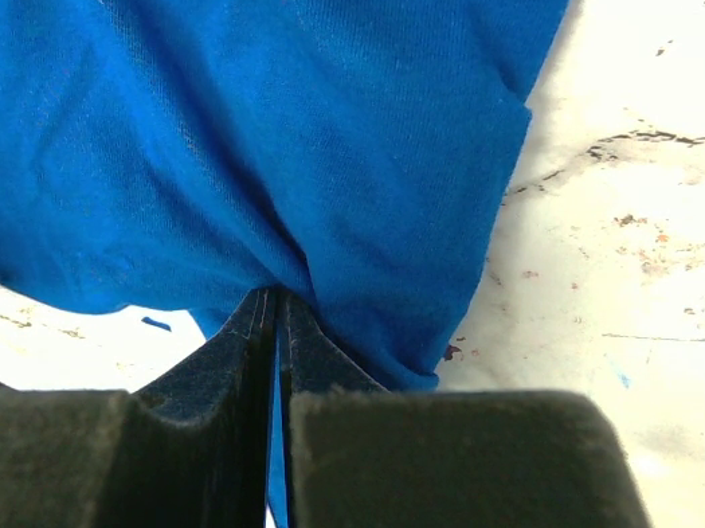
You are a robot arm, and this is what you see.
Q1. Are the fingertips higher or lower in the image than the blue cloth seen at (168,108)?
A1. Lower.

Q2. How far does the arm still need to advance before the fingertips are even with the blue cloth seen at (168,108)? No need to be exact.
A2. 17 mm.

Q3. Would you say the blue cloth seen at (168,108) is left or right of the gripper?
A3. Left.

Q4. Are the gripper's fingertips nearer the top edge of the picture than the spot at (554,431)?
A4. Yes.

